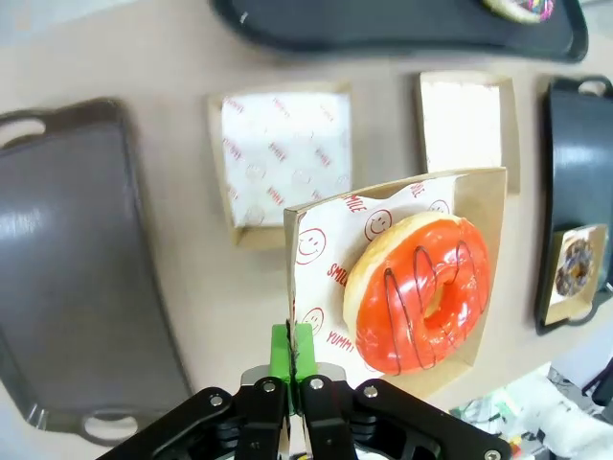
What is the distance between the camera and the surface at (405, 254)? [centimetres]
14.8 cm

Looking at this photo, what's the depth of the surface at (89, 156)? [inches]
11.3 in

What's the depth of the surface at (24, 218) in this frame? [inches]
11.2 in

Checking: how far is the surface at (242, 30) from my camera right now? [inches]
11.3 in

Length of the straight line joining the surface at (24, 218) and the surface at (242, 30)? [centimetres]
30.0 cm

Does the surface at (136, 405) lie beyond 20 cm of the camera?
yes

